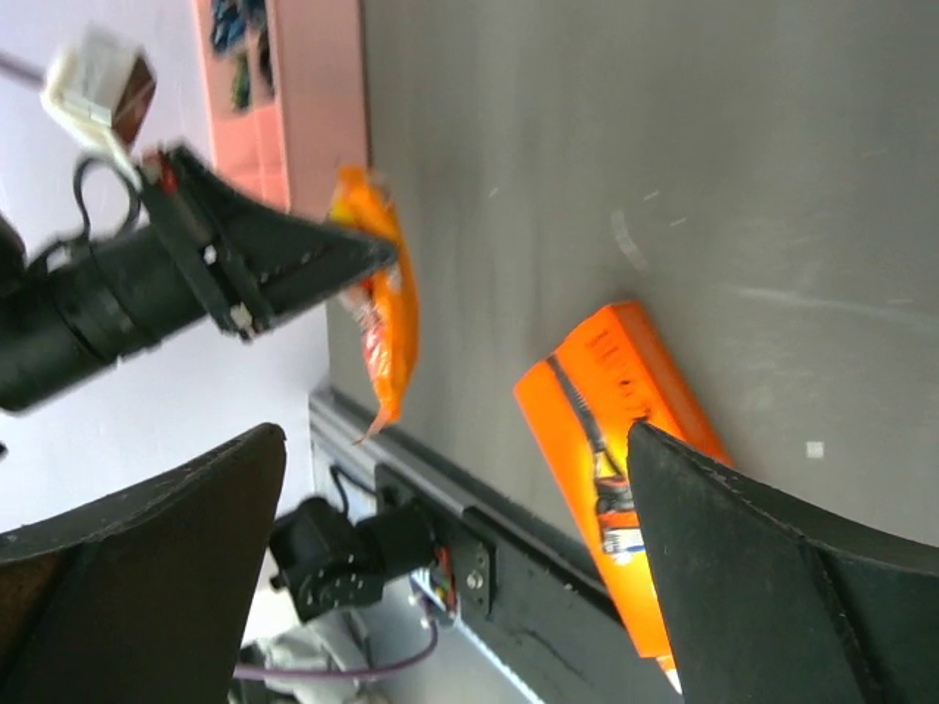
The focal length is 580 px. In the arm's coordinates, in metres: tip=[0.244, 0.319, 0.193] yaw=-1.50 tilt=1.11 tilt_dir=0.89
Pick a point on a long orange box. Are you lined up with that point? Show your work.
Long orange box: pixel (616, 411)
Spot straight below the gripper: (793, 356)
Error right in the image ≈ -0.078 m
Error up in the image ≈ -0.042 m
Image right, in the arm's axes = (cos(yaw), sin(yaw)) = (cos(-1.50), sin(-1.50)) = (0.071, -0.997)
Image up, in the arm's axes = (-sin(yaw), cos(yaw)) = (0.997, 0.071)
Move = error right · image right + error up · image up = -0.078 · (0.071, -0.997) + (-0.042) · (0.997, 0.071) = (-0.047, 0.075) m
Target = tip + move = (0.244, 0.319) + (-0.047, 0.075) = (0.197, 0.394) m
Distance to move = √((-0.047)² + 0.075²) = 0.089 m
Lined up (within 0.02 m)? 0.089 ≥ 0.02, so no
